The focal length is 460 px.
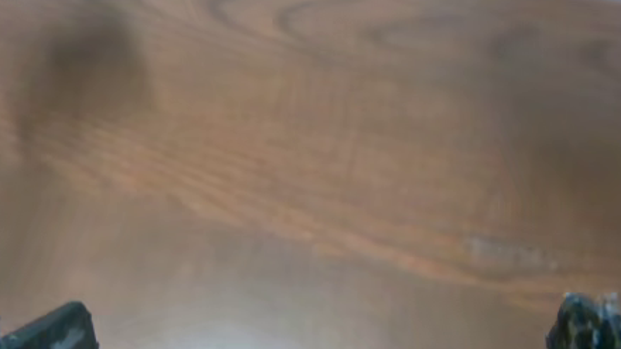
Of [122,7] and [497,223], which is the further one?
[122,7]

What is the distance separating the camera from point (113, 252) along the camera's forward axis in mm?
484

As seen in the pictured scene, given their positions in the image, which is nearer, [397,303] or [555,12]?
[397,303]

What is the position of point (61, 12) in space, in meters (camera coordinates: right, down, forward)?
(-0.321, -0.210, 0.593)

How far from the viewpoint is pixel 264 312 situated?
0.442 m

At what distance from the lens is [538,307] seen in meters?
0.407

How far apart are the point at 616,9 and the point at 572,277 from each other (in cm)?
29.1

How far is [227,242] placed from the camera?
1.538 ft

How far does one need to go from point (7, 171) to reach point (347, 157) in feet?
1.303

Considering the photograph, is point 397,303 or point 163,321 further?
point 163,321

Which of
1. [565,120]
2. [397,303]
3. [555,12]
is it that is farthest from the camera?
[555,12]

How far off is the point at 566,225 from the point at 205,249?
0.352 metres

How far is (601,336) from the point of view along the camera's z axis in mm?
78

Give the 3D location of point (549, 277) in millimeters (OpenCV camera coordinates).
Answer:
(219, 94, 413)

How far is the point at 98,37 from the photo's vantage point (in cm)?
57.2

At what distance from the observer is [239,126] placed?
50.6 centimetres

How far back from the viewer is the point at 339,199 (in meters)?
0.465

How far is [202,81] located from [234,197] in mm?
147

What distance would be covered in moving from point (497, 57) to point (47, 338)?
49.8 centimetres

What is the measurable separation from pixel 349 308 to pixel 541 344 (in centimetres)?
17.2

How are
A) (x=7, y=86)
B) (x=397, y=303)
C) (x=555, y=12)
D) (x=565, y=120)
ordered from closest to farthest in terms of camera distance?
(x=397, y=303) < (x=565, y=120) < (x=555, y=12) < (x=7, y=86)

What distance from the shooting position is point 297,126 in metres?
0.496

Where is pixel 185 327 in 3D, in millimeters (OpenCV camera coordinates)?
(-123, 151, 450)
